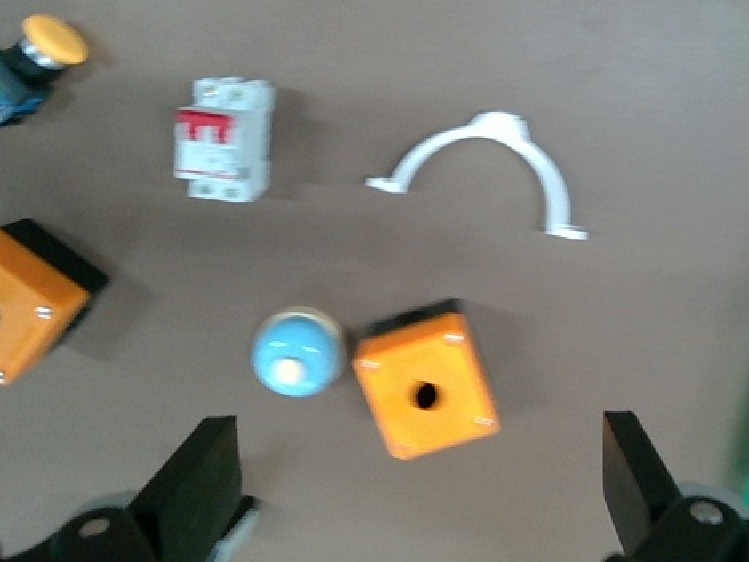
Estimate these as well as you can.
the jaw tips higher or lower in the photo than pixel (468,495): Higher
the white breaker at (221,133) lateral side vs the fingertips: Left
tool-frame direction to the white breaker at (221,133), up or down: Up
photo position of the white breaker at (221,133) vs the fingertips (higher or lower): Higher
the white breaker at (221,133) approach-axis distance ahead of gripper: 8.7 inches
